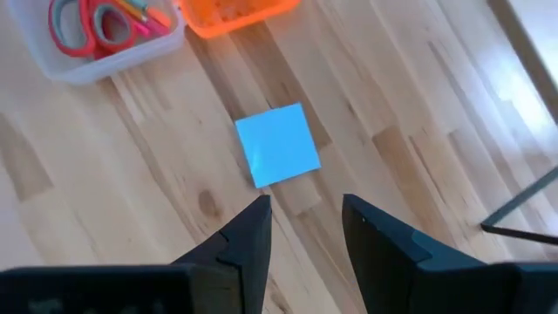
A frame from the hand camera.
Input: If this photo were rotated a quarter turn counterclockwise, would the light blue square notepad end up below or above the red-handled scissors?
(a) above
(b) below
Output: a
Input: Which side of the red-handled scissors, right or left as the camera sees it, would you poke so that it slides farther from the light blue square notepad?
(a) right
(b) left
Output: a
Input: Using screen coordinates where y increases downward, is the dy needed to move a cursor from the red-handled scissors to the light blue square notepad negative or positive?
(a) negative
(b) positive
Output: b
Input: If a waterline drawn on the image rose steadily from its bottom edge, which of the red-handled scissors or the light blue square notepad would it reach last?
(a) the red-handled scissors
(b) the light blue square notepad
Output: a
